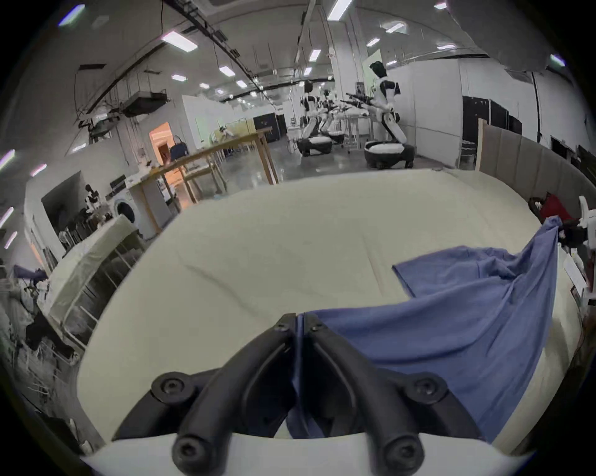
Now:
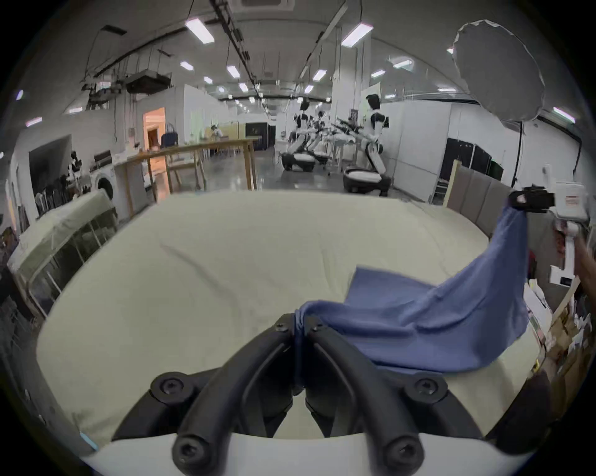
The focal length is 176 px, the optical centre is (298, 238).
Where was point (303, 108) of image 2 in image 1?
[307, 90]
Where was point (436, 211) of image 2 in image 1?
[471, 178]
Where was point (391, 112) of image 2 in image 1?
[399, 78]
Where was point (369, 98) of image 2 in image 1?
[373, 66]
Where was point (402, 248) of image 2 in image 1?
[448, 229]
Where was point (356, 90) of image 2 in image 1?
[356, 62]
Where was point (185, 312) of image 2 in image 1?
[218, 341]
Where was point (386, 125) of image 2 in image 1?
[397, 92]
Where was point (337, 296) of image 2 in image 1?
[388, 302]
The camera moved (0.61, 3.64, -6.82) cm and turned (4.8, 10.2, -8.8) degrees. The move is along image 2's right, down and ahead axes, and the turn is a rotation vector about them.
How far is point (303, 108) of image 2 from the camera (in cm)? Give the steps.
In image 1: (307, 90)
Lens distortion: too large to triangulate
Depth ≈ 298.2 cm
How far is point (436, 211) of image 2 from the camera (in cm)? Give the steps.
In image 1: (471, 178)
Lens distortion: too large to triangulate
Depth ≈ 91.6 cm
